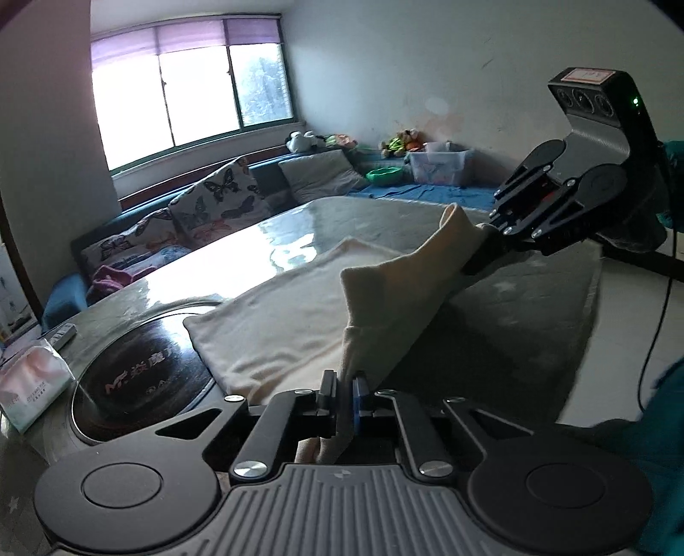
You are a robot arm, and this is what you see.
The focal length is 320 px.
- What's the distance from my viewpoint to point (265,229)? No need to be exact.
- around 68 centimeters
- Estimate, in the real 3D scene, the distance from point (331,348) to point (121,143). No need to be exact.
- around 280 centimeters
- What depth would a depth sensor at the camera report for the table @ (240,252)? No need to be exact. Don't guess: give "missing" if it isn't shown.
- around 58 centimeters
